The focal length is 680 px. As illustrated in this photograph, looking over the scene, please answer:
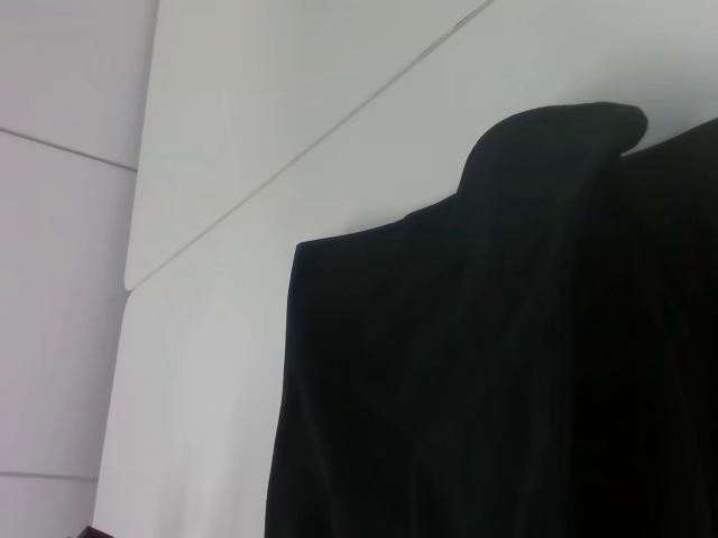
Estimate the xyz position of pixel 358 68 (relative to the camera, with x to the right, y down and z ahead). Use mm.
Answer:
(-5, -139, 469)

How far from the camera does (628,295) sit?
0.247 meters

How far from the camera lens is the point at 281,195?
1.738 ft

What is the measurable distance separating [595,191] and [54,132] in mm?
795

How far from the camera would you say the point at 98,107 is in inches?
36.12

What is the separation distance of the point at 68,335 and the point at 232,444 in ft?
1.375

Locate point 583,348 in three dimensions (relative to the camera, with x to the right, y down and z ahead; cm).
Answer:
(8.1, 2.9, 25.3)

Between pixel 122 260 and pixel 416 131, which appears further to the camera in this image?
pixel 122 260

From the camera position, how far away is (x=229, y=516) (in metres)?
0.488

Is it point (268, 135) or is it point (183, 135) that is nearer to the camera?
point (268, 135)

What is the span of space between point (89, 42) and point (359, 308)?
0.739 meters

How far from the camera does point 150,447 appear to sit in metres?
0.646

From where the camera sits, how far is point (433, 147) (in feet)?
1.238

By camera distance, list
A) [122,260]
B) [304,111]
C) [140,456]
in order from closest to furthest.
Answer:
[304,111] → [140,456] → [122,260]

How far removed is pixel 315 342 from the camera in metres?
0.400

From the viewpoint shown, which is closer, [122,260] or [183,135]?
[183,135]

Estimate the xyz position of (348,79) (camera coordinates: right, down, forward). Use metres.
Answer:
(-0.012, -0.135, 0.479)

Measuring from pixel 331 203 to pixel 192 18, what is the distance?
0.505 meters

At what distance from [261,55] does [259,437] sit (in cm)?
34.9

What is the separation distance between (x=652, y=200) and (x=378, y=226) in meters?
0.177

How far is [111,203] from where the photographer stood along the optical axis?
2.945ft

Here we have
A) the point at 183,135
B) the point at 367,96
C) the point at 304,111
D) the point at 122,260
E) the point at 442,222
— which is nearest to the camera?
the point at 442,222

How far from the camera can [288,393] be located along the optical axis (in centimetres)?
41.5
